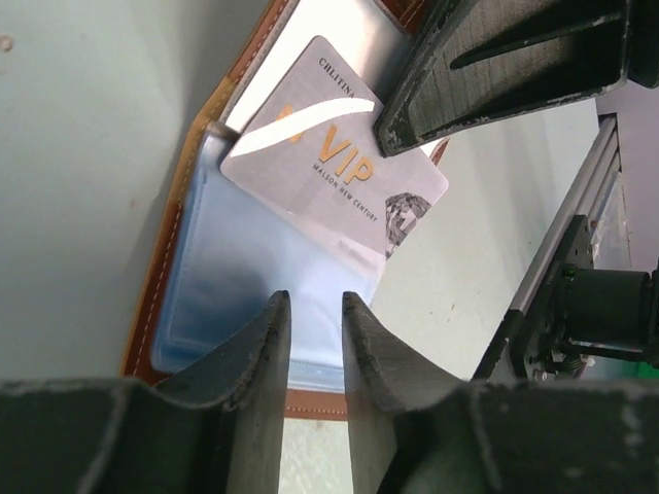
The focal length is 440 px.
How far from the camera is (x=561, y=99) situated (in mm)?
150

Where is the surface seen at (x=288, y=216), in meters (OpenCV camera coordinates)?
(-0.015, -0.011, 0.162)

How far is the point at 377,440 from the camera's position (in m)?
0.066

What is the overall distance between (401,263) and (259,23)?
0.127m

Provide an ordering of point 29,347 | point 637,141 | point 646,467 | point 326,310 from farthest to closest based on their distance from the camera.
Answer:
point 637,141 → point 326,310 → point 29,347 → point 646,467

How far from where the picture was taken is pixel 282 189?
15.5 centimetres

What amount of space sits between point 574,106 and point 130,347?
1.522 feet

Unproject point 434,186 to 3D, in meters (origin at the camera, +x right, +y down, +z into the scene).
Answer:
(0.043, -0.025, 0.185)

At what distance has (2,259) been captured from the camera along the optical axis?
10.1 centimetres

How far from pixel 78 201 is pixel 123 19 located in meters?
0.053

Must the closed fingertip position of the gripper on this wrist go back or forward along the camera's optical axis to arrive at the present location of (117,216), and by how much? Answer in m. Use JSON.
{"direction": "back", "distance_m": 0.029}

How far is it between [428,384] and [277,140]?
0.098 meters

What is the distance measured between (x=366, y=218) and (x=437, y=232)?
0.085 meters

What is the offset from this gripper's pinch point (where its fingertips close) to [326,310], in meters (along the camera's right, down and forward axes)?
(0.004, 0.007, 0.030)

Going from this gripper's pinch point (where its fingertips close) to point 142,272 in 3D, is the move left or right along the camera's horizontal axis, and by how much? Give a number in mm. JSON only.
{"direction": "left", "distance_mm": 49}

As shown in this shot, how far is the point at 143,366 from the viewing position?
0.412 ft

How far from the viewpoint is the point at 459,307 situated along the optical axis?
0.889 feet

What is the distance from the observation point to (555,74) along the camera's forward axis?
15.0 cm

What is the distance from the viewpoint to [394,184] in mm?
175

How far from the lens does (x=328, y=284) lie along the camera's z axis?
0.588ft

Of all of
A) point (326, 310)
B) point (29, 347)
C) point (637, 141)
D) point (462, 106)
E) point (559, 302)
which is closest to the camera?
point (29, 347)

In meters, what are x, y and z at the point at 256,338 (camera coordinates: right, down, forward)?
(-0.017, 0.021, 0.101)

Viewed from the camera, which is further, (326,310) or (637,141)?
(637,141)

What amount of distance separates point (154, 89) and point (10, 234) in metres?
0.056

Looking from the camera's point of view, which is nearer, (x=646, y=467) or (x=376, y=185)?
(x=646, y=467)

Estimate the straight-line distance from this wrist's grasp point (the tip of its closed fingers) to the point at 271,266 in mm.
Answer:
22

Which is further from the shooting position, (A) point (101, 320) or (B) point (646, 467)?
(A) point (101, 320)
